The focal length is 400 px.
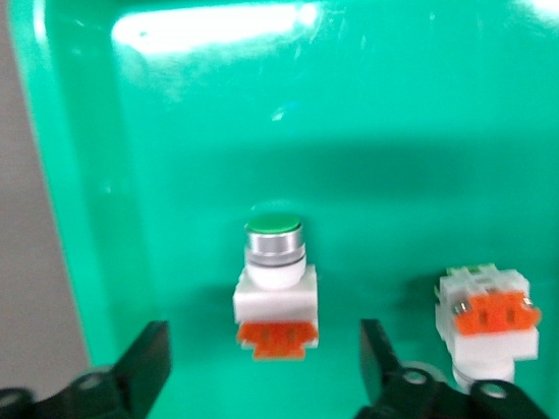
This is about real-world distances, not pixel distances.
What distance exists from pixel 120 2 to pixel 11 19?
0.134 ft

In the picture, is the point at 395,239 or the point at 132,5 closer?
the point at 132,5

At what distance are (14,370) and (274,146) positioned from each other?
0.19m

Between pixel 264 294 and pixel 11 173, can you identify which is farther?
pixel 11 173

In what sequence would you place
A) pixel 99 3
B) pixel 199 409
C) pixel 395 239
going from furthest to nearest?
pixel 199 409, pixel 395 239, pixel 99 3

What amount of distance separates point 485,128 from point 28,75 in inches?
7.61

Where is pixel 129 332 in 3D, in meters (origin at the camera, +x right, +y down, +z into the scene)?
(-0.075, 0.062, 0.201)

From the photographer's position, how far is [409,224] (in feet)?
0.62

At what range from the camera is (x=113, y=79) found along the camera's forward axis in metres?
0.18

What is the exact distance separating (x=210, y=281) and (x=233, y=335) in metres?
0.03

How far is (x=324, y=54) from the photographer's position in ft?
0.55

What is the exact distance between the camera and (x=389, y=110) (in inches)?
6.83

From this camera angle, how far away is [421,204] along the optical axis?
7.27 inches

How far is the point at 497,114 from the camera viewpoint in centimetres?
17.1

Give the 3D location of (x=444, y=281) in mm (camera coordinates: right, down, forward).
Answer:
(78, 34, 185)

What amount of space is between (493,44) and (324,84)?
0.07 meters

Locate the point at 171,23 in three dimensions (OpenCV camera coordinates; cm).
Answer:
(-4.7, -8.0, 16.9)

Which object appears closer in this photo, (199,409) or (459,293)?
(459,293)

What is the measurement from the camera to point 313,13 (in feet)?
0.54

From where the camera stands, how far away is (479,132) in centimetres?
17.4

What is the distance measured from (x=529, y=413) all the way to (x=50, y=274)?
212 mm

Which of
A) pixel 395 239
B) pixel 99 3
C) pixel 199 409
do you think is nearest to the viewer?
pixel 99 3

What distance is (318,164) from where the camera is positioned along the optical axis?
182 mm
